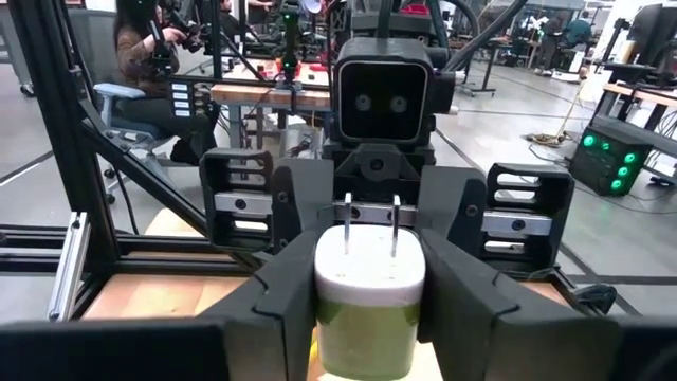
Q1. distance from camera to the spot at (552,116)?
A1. about 4.81 metres

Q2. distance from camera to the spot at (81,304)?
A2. about 0.46 metres

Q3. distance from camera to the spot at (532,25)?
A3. about 5.89 metres

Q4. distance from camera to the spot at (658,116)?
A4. about 3.09 metres

